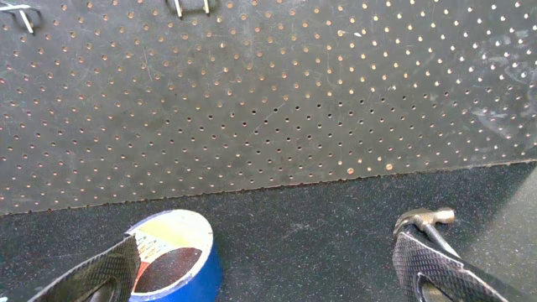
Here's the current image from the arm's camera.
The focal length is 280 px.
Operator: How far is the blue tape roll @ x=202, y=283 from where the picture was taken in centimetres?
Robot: 21.3 cm
